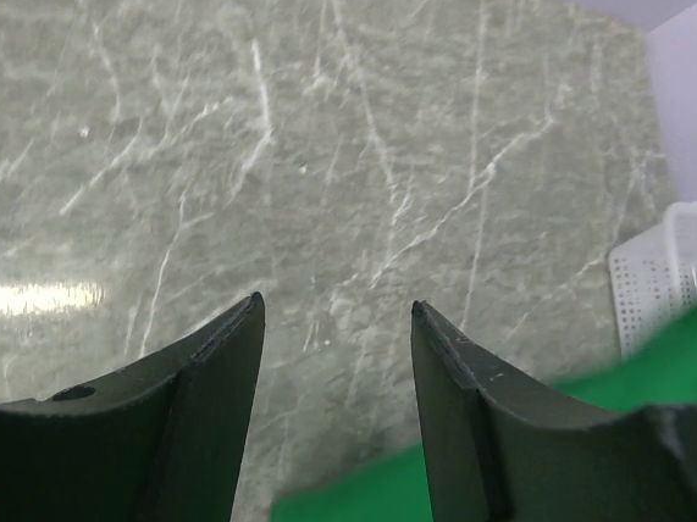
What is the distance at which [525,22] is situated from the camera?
0.620 m

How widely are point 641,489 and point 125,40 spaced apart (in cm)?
45.1

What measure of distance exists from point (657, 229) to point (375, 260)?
335 millimetres

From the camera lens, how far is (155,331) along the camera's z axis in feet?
1.187

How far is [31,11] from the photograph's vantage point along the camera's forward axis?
359mm

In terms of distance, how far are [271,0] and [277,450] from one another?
0.410 metres

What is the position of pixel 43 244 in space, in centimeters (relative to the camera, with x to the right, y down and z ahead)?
(-21.6, -1.2, 33.9)

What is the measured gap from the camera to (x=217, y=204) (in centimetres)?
39.9

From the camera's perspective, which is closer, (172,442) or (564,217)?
(172,442)

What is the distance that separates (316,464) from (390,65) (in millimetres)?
400

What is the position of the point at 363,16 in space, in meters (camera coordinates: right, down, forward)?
(0.016, -0.260, 0.500)

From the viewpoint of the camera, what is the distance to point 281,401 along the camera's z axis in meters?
0.395

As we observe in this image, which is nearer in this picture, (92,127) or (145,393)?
(145,393)

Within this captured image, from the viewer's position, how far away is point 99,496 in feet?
0.201

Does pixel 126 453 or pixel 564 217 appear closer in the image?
pixel 126 453

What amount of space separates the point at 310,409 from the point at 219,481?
12.16 inches

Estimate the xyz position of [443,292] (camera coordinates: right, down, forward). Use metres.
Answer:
(0.097, 0.032, 0.487)

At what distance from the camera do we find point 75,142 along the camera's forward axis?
0.358 m

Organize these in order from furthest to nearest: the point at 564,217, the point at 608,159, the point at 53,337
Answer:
the point at 608,159, the point at 564,217, the point at 53,337

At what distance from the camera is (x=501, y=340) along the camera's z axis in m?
0.510

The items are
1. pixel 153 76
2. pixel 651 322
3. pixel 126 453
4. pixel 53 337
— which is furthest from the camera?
pixel 651 322

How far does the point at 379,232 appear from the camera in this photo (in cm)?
46.4

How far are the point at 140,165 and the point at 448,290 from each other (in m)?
0.309
